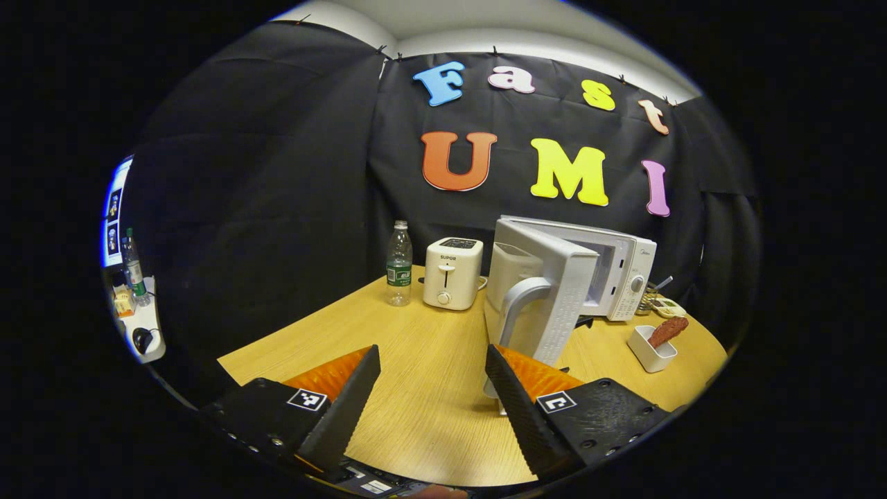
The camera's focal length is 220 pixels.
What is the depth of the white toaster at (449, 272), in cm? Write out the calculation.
Real span ≈ 12.2 cm
Opposite edges: (425, 270), (479, 276)
Apparent span = √((479 - 425)² + (276 - 270)²) = 54 px
Distance from the camera = focal length × real span / apparent span = 220 × 12.2 / 54 = 49.7 cm
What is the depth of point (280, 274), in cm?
63.8
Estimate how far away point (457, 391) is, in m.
0.257
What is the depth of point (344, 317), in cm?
42.7
